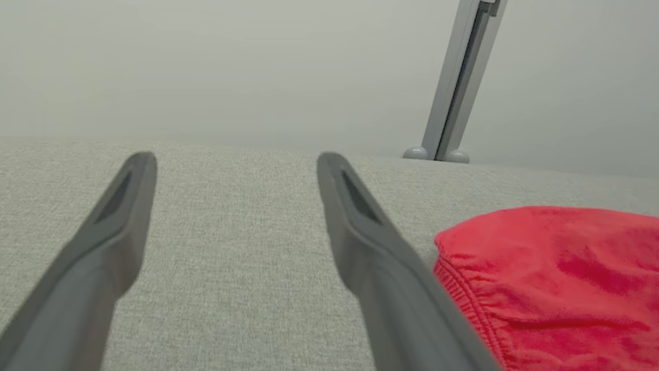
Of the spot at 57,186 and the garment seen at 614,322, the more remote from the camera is the spot at 57,186.
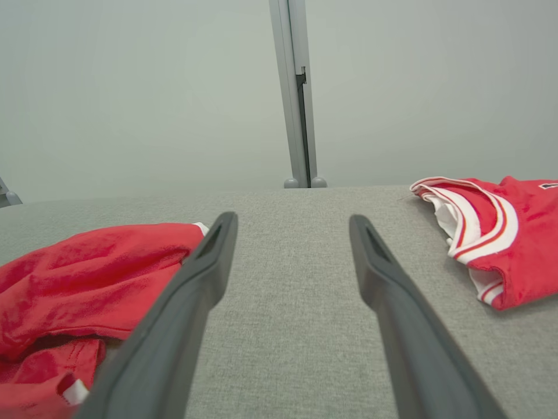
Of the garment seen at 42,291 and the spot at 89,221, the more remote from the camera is the spot at 89,221.
